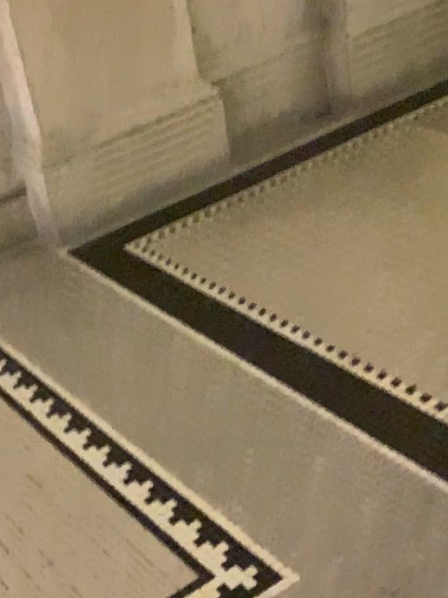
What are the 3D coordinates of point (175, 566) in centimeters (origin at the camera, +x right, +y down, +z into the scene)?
(-8, 46, 189)

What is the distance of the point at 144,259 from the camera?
2960mm

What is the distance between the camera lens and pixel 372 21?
354 centimetres

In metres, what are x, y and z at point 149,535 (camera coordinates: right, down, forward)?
(-0.13, 0.43, 1.97)

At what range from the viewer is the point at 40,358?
2.58 metres

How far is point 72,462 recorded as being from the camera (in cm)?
220

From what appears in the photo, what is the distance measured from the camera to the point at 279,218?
3.06m

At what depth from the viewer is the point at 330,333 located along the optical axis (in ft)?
8.16

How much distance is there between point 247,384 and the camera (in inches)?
92.6

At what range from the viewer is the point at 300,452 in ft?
6.95

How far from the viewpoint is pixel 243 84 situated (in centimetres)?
341
